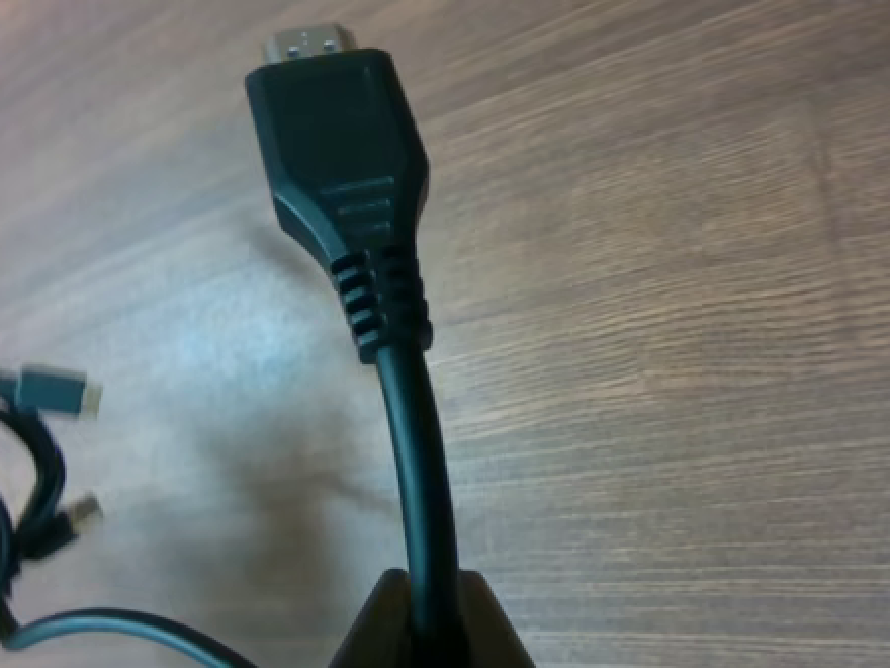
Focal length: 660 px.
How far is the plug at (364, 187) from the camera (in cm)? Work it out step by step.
True span: about 2.3 cm
Edge pixels: (275, 210), (428, 172)
Span in pixels = sqrt((428 - 275)^2 + (210 - 172)^2) = 158 px
Depth = focal length * true span / span in pixels = 660 * 2.3 / 158 = 9.6 cm
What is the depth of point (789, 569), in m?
0.236
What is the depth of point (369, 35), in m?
0.330
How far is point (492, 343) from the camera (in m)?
0.291
